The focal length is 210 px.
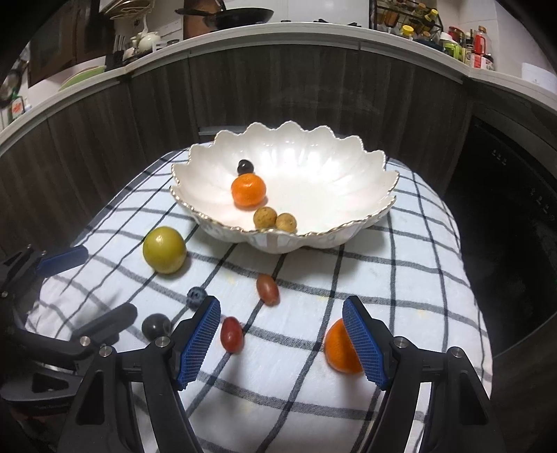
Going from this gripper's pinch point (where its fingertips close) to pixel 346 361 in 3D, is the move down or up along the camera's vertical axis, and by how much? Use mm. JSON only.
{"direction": "down", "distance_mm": 46}

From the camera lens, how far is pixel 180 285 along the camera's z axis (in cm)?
19.6

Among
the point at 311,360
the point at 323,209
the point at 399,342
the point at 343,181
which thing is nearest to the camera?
the point at 399,342

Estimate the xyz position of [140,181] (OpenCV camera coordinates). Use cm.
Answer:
(-27.6, -11.5, 34.1)

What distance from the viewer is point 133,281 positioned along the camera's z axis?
19.5cm

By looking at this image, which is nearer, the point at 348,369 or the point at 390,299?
the point at 348,369

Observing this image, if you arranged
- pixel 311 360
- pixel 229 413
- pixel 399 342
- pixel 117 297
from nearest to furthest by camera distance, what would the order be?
pixel 399 342 < pixel 229 413 < pixel 311 360 < pixel 117 297

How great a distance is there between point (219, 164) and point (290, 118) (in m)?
0.46

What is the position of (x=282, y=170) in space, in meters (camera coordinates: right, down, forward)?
(0.001, -0.117, 0.347)

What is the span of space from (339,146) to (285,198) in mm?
138

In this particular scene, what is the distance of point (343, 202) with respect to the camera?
11.03 inches

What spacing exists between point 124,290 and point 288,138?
34.1 cm

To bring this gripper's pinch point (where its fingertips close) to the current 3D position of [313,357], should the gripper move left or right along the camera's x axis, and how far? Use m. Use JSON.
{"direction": "right", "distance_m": 0.024}

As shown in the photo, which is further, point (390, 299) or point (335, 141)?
point (335, 141)

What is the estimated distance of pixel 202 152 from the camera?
0.960ft

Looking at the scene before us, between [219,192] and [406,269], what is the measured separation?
26.2 centimetres

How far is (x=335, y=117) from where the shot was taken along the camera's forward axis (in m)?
0.60

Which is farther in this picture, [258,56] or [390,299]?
[258,56]

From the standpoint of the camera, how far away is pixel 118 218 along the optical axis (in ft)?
0.89

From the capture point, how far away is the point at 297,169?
0.35m

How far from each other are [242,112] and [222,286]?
68.7 cm

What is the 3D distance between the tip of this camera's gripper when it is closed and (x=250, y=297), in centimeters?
7.0

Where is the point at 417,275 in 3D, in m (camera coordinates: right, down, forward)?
(0.148, 0.038, 0.196)

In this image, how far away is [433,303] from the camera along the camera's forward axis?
16.8 centimetres

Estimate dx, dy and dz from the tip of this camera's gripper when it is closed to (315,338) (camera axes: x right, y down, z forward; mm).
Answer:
(27, 44, 32)

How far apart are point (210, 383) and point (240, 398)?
2.6 centimetres

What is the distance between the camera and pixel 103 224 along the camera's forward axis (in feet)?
0.86
